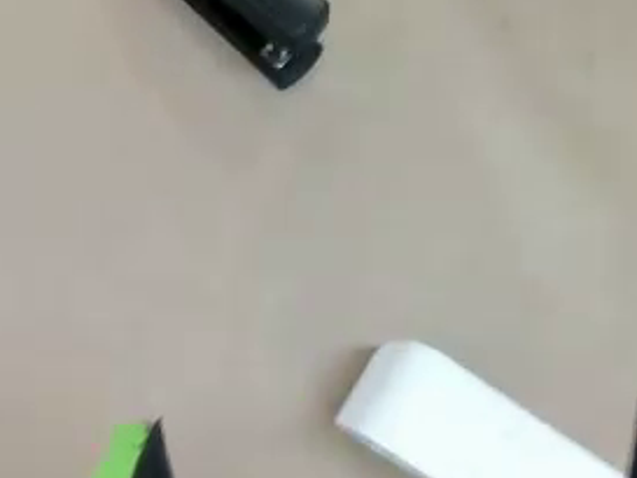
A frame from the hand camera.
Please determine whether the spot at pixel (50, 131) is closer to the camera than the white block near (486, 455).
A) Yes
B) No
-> B
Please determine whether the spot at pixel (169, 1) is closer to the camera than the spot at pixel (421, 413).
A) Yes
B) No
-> B
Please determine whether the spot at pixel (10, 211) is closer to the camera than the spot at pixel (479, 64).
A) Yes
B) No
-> A
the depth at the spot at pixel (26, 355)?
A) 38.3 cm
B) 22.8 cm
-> A
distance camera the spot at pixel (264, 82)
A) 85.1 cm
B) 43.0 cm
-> B
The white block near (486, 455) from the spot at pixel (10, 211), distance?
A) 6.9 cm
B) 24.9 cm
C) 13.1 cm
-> B
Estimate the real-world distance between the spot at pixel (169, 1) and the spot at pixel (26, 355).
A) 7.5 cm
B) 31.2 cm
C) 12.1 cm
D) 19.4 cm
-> D
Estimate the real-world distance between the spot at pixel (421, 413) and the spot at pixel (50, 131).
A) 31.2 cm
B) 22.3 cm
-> B
